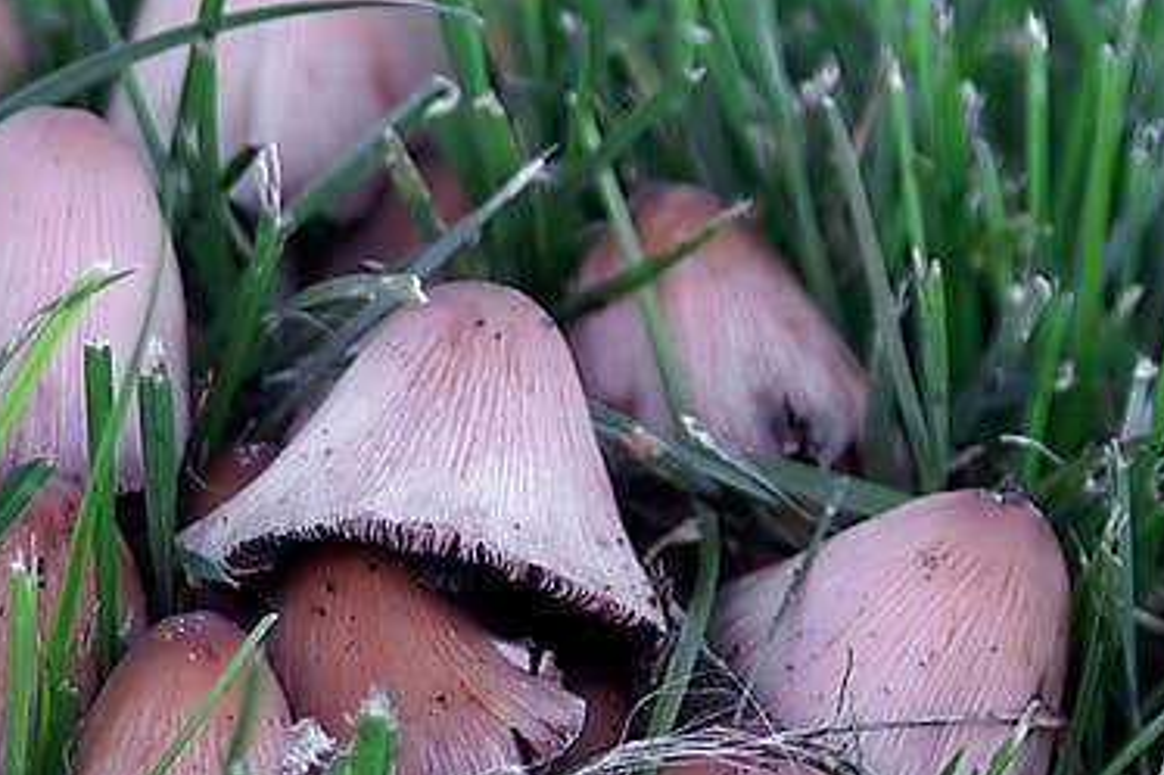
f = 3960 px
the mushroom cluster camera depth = 33 centimetres
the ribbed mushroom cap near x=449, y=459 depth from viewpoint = 32 centimetres
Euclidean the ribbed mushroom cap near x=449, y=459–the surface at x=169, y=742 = 3 centimetres
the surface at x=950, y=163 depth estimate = 39 centimetres
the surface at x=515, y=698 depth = 33 centimetres
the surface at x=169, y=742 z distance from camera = 31 centimetres
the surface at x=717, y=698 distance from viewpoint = 34 centimetres
